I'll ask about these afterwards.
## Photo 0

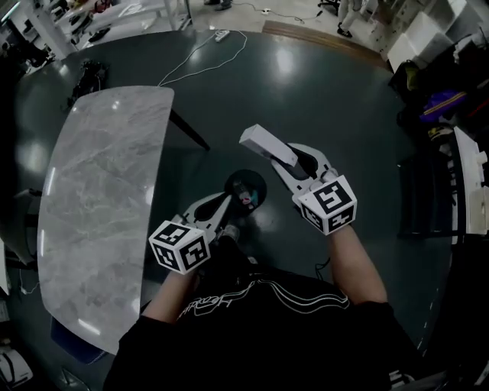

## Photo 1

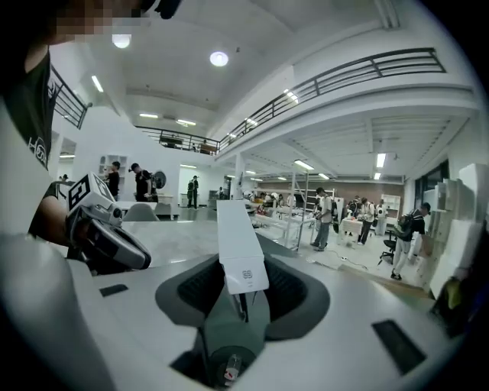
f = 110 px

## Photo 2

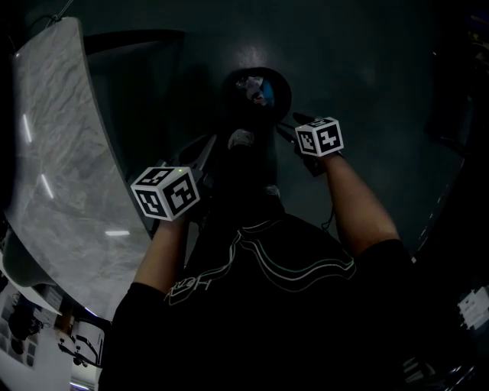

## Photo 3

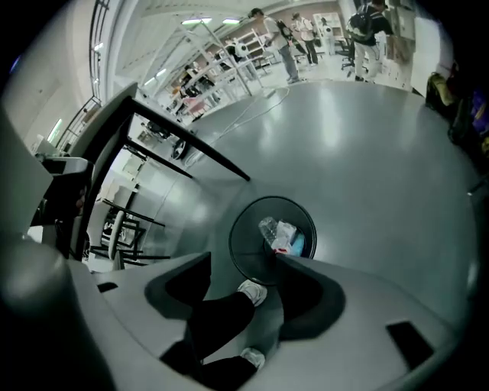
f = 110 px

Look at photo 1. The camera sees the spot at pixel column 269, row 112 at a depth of 299 cm.
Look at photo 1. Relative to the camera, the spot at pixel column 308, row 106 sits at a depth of 155 cm.
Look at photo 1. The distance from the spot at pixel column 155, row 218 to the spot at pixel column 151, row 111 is 797 cm.
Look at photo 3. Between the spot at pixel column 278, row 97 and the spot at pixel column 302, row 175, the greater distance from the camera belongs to the spot at pixel column 278, row 97.
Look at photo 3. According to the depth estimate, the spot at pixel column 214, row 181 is 92 cm from the camera.
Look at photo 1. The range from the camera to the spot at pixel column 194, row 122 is 657 cm.
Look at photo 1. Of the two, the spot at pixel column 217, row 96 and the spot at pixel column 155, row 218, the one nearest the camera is the spot at pixel column 155, row 218.
